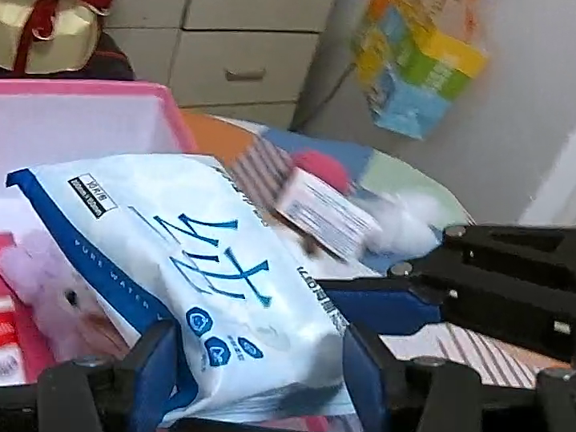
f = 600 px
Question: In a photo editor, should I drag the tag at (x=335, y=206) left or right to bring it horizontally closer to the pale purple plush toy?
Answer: Left.

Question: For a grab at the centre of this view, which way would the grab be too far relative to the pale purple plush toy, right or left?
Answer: Right.

